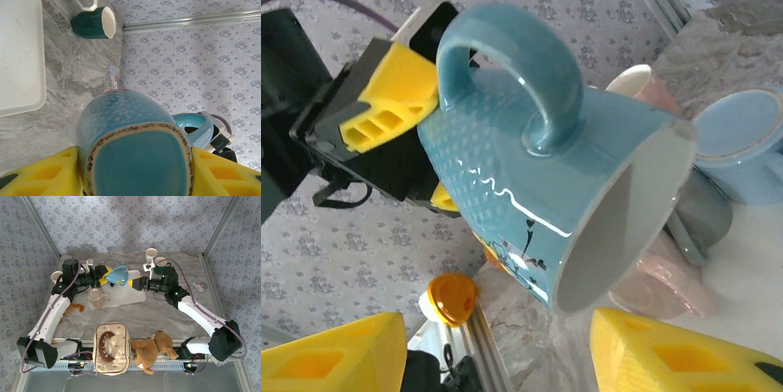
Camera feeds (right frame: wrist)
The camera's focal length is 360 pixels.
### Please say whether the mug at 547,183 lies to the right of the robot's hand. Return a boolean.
true

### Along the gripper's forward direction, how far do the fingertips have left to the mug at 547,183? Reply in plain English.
About 2.6 centimeters along the axis.

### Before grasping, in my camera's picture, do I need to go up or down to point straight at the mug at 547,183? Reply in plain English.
I'd say up.

